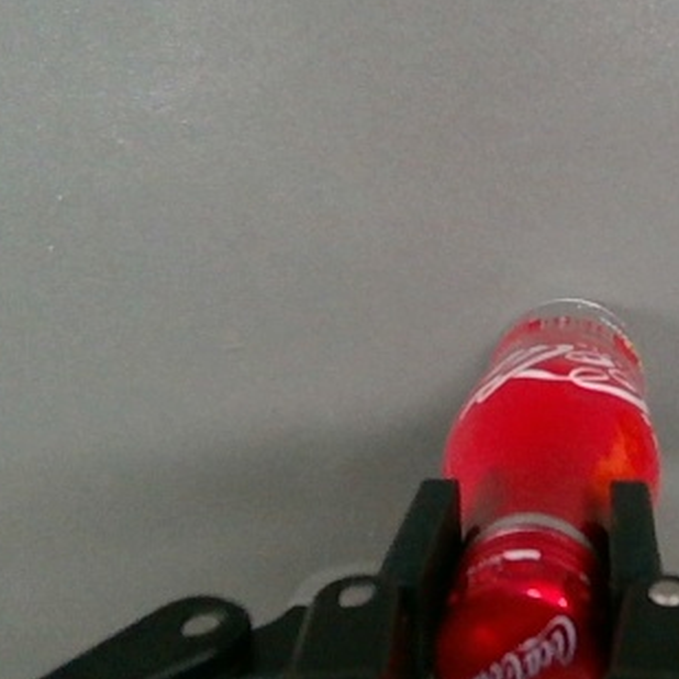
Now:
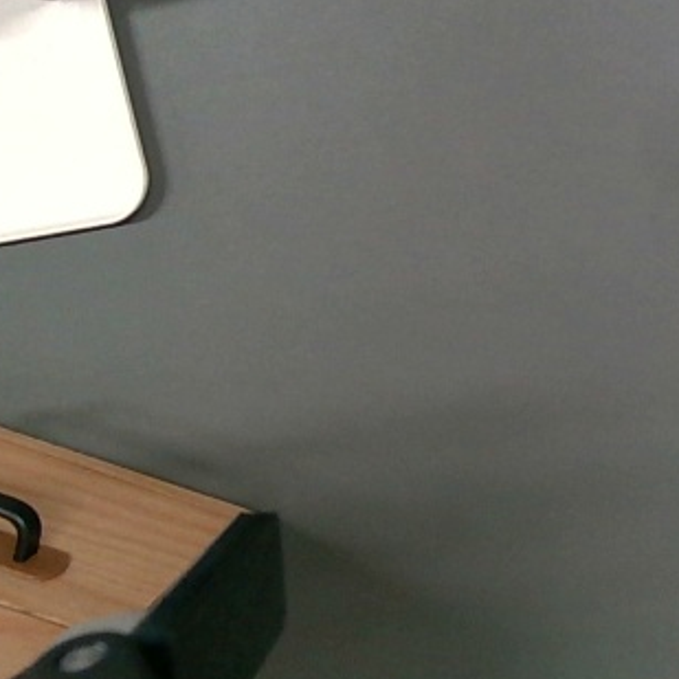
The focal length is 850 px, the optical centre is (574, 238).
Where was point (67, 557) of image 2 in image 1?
out of view
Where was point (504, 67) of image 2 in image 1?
[426, 44]
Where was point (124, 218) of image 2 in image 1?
out of view
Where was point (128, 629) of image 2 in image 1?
on the gripper
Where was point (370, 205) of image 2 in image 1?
[161, 317]
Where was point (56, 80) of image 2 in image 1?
out of view
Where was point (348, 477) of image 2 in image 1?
out of view
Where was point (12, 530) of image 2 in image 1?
out of view
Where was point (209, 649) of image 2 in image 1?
on the gripper
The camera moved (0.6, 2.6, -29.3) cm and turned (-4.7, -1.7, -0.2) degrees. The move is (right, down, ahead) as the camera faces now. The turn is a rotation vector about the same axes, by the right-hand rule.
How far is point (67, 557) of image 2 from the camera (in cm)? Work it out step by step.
Same point in image 1: out of view, so can't triangulate
Depth by eye ≈ 51.9 cm
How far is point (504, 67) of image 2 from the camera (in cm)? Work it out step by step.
Same point in image 1: (426, 44)
Lens distortion: small
Corrected for the turn = (426, 44) rotated by (4.7, 1.7, 0.2) degrees = (450, -30)
Disparity in y = -30 - 67 = -97 px
Pixels from centre = -30 - 238 = -268 px
Depth = (focal length * move down - pixels from centre * move ahead) / disparity = (850 * 2.6 - (-268) * (-29.3)) / (-97) = (2210 - 7852.4) / (-97) = -5642.4 / (-97) = 58.2 cm
